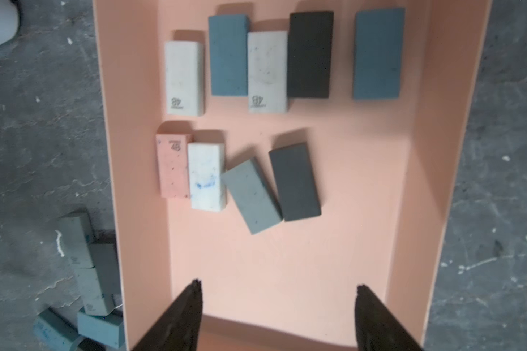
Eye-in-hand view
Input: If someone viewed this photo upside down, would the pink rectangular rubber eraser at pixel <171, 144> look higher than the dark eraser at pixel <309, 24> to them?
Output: yes
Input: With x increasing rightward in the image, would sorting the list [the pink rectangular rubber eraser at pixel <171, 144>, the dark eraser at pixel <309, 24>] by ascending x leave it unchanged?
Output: yes
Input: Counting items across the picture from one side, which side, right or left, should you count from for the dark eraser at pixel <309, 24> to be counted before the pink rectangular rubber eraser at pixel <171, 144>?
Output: right
